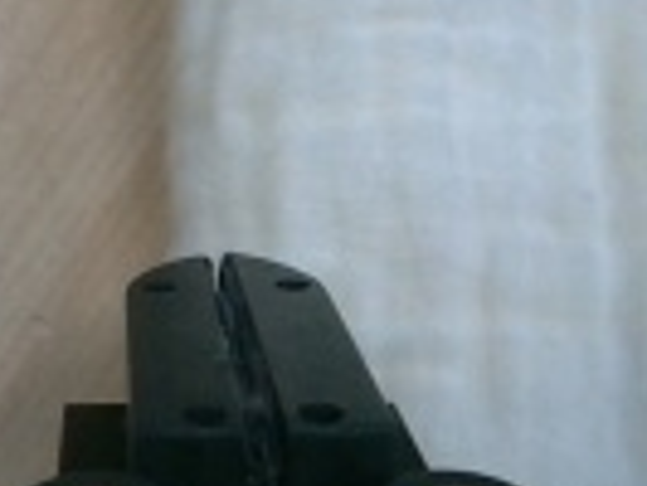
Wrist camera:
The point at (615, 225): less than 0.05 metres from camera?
No.
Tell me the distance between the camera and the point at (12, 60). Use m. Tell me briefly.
Looks like 0.125 metres.
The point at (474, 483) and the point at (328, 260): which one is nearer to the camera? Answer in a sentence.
The point at (474, 483) is the nearer one.
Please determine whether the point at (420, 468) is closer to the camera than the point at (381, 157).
Yes.
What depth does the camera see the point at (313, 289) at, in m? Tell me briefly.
Close to 0.098 metres.
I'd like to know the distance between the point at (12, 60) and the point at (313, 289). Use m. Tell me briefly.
roughly 0.052 metres
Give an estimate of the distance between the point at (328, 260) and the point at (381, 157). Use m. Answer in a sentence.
My estimate is 0.013 metres.
